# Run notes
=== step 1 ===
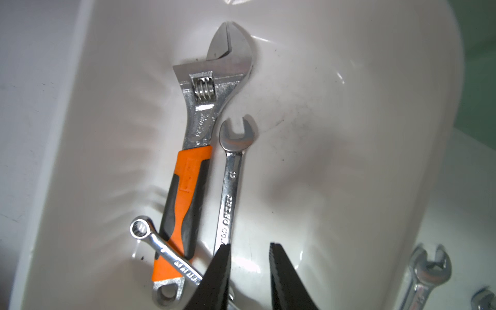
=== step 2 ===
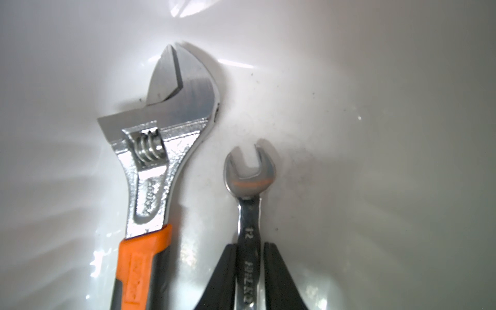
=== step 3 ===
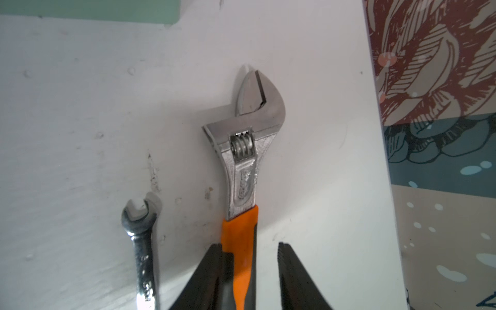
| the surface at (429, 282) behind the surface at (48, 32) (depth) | 18.0 cm. |
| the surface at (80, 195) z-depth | 8.2 cm. |
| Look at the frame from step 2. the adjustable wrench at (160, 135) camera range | 7.9 cm. |
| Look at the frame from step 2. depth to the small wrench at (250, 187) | 8.1 cm. |
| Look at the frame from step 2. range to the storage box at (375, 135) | 8.4 cm. |
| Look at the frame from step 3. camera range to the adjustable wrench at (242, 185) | 10.0 cm. |
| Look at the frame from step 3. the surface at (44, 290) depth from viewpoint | 7.7 cm. |
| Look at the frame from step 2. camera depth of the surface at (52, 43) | 8.1 cm. |
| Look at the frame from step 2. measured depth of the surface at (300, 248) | 8.8 cm. |
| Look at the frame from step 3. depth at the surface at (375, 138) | 18.3 cm. |
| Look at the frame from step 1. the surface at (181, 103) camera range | 13.4 cm. |
